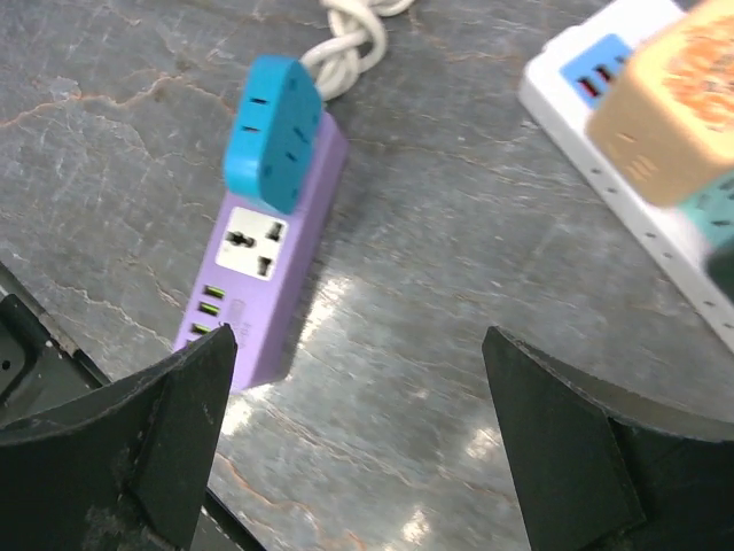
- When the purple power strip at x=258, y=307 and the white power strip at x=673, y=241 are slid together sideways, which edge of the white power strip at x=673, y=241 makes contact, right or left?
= left
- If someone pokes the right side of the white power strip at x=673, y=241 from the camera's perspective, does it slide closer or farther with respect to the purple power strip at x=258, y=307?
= closer
